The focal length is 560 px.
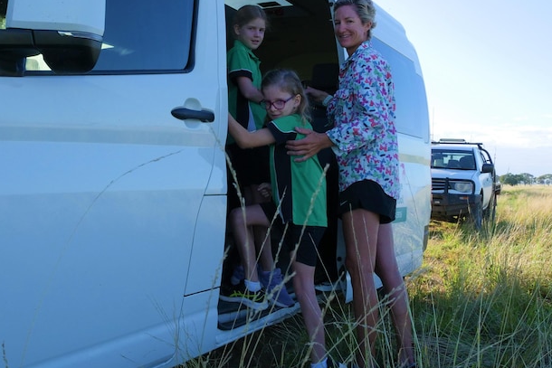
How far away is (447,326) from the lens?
3.65 metres

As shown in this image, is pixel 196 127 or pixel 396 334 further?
pixel 396 334

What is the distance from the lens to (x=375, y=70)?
2754mm

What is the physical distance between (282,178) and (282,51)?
3.04 m

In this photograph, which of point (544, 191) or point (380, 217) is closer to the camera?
point (380, 217)

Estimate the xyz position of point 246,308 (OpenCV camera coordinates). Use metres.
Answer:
(-0.15, 0.62, 2.84)

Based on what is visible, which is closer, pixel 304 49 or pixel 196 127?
pixel 196 127

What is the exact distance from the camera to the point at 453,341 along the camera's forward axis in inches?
134

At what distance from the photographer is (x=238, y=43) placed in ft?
9.77

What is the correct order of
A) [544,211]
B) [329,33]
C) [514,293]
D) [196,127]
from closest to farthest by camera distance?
[196,127], [514,293], [329,33], [544,211]

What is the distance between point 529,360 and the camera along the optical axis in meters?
3.05

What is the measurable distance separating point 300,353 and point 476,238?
5.09 meters

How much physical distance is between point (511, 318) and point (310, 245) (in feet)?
5.81

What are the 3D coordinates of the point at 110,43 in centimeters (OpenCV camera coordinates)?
(-60, -51, 200)

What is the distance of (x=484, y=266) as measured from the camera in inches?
178

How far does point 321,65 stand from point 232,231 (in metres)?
1.63

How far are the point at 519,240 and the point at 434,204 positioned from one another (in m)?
4.58

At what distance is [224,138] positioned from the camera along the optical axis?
240 centimetres

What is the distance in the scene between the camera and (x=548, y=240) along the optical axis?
19.0 feet

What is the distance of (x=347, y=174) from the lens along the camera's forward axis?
2857mm

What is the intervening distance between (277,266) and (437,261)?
12.7 feet

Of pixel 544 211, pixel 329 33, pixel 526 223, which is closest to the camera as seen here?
pixel 329 33

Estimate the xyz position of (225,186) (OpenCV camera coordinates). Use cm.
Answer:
(-22, 1, 241)
